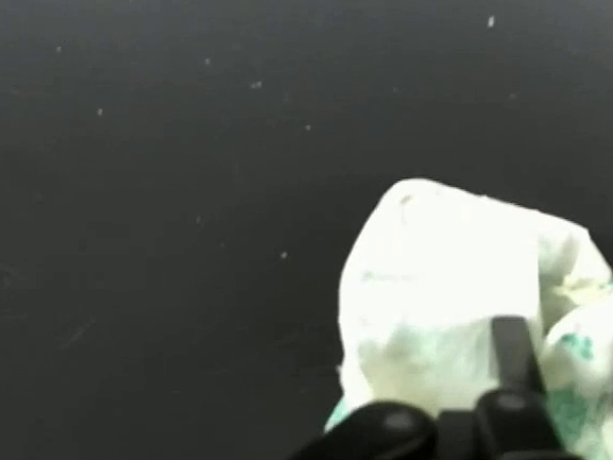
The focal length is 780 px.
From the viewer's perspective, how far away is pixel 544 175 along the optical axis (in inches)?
6.83

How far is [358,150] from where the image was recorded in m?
0.182

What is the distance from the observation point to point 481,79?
172 millimetres

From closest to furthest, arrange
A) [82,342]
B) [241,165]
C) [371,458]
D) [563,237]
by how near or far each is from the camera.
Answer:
[371,458], [563,237], [241,165], [82,342]

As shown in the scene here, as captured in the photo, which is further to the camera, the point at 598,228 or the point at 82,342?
the point at 82,342

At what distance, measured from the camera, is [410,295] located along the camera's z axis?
165 millimetres

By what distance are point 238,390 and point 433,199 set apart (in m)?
0.074

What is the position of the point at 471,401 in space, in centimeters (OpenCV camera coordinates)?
(3.4, 3.5, 15.7)

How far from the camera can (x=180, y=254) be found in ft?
0.649

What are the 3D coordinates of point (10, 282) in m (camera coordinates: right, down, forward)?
(-0.072, 0.014, 0.209)

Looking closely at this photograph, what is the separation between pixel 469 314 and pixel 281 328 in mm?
54

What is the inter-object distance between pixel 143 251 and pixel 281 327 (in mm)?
38

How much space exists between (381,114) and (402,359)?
56 mm

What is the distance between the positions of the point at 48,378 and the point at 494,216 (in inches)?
4.88

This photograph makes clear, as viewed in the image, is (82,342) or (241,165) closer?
(241,165)

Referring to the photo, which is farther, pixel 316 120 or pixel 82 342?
pixel 82 342

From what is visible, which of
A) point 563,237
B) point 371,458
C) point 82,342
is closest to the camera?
point 371,458

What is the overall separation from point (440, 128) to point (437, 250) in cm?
2.9

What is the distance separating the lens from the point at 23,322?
21.2 cm

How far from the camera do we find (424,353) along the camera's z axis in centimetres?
16.2

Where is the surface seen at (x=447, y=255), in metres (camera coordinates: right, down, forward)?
(0.031, 0.005, 0.167)

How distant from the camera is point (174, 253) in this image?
0.198 metres

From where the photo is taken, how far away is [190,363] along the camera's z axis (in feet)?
0.671
